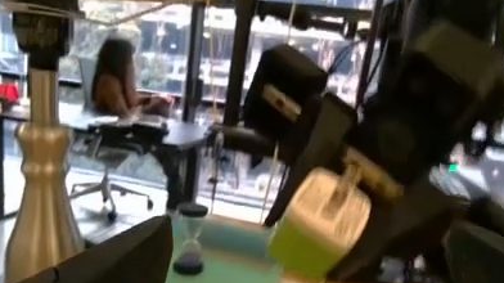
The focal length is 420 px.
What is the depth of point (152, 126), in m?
2.153
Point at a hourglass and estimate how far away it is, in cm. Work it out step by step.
Pixel: (189, 264)
Edge pixels: (188, 275), (193, 204)
Apparent size = sqrt((193 - 188)^2 + (275 - 204)^2) = 71 px
Real size: about 10.7 cm
Distance = focal length * real size / apparent size = 420 * 10.7 / 71 = 63.3 cm
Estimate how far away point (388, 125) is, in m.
0.249
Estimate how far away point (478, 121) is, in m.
0.223
